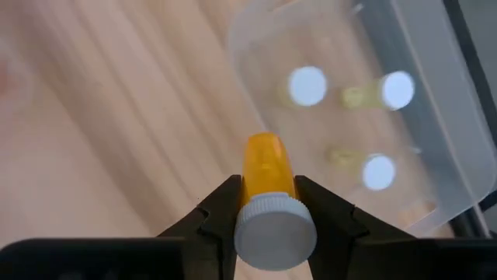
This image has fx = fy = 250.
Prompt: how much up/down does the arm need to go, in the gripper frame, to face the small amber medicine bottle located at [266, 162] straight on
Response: Approximately 0.011 m up.

